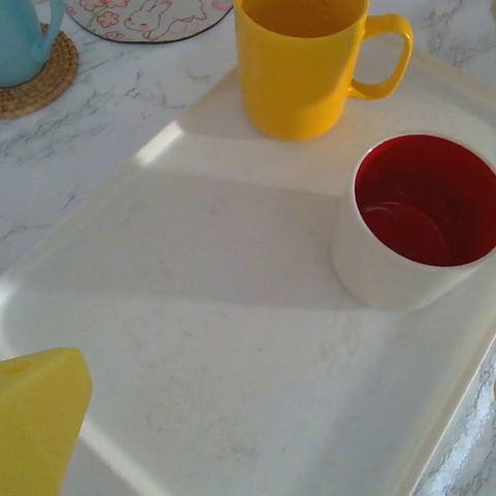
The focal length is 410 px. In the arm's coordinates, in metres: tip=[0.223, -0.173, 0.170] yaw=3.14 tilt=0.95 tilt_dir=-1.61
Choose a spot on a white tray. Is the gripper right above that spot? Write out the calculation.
White tray: at (246, 379)
Where the gripper would land: (277, 408)
Error right in the picture: about -0.019 m
Error up in the picture: about 0.016 m
Picture right, in the arm's axes = (cos(yaw), sin(yaw)) = (cos(3.14), sin(3.14)) = (-1.000, 0.002)
Picture up, in the arm's axes = (-sin(yaw), cos(yaw)) = (-0.002, -1.000)
Move = error right * picture right + error up * picture up = -0.019 * (-1.000, 0.002) + 0.016 * (-0.002, -1.000) = (0.019, -0.016) m
New position = tip + move = (0.223, -0.173) + (0.019, -0.016) = (0.242, -0.189) m
Length of the move = sqrt(0.019^2 + (-0.016)^2) = 0.025 m
Lined up (within 0.02 m)? 0.025 >= 0.02, so no
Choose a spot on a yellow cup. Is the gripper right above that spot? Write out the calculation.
Yellow cup: at (297, 45)
Where the gripper would land: (277, 408)
Error right in the picture: about 0.005 m
Error up in the picture: about 0.183 m
Picture right, in the arm's axes = (cos(yaw), sin(yaw)) = (cos(3.14), sin(3.14)) = (-1.000, 0.002)
Picture up, in the arm's axes = (-sin(yaw), cos(yaw)) = (-0.002, -1.000)
Move = error right * picture right + error up * picture up = 0.005 * (-1.000, 0.002) + 0.183 * (-0.002, -1.000) = (-0.005, -0.183) m
New position = tip + move = (0.223, -0.173) + (-0.005, -0.183) = (0.218, -0.356) m
Length of the move = sqrt((-0.005)^2 + (-0.183)^2) = 0.183 m
Lined up (within 0.02 m)? 0.183 >= 0.02, so no
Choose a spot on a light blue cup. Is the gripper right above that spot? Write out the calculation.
Light blue cup: at (3, 45)
Where the gripper would land: (277, 408)
Error right in the picture: about -0.203 m
Error up in the picture: about 0.235 m
Picture right, in the arm's axes = (cos(yaw), sin(yaw)) = (cos(3.14), sin(3.14)) = (-1.000, 0.002)
Picture up, in the arm's axes = (-sin(yaw), cos(yaw)) = (-0.002, -1.000)
Move = error right * picture right + error up * picture up = -0.203 * (-1.000, 0.002) + 0.235 * (-0.002, -1.000) = (0.203, -0.235) m
New position = tip + move = (0.223, -0.173) + (0.203, -0.235) = (0.426, -0.408) m
Length of the move = sqrt(0.203^2 + (-0.235)^2) = 0.311 m
Lined up (within 0.02 m)? 0.311 >= 0.02, so no
